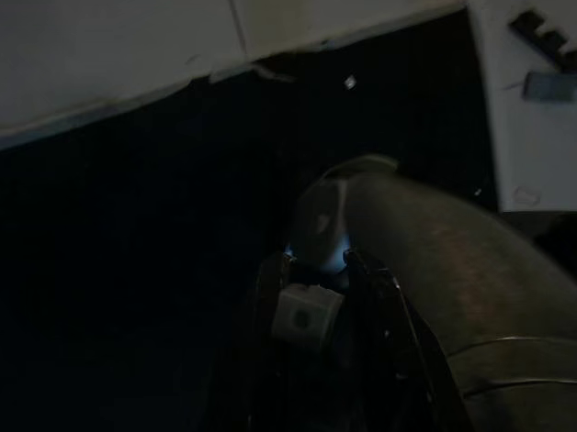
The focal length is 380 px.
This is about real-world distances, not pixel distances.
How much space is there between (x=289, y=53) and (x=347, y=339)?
551mm

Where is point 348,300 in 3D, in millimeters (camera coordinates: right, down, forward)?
(15, 21, 93)

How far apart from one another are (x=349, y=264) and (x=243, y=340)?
0.04m

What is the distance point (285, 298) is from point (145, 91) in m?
0.55

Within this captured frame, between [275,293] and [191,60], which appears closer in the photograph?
[275,293]

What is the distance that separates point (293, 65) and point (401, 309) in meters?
0.55

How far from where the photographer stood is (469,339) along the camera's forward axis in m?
0.11

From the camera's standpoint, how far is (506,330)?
109 millimetres

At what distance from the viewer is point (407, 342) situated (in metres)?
0.07

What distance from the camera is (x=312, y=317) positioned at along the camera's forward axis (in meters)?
0.08

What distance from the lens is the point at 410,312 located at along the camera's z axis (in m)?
0.08

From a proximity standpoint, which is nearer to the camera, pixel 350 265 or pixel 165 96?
pixel 350 265

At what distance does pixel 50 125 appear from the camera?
1.809 feet

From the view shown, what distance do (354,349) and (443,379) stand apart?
0.03 meters

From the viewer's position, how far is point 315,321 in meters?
0.08

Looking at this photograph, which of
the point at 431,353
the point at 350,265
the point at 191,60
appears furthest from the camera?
the point at 191,60

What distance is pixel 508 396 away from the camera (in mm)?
84

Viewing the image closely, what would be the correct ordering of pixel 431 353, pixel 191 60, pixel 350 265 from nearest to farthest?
pixel 431 353, pixel 350 265, pixel 191 60

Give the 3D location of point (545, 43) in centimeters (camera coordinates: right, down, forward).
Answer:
(41.2, -27.7, 59.2)

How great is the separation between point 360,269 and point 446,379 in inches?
1.38

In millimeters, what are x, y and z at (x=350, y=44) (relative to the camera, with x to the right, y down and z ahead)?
(94, -261, 565)

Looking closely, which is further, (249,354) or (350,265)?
(350,265)

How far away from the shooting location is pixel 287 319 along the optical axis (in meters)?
0.08
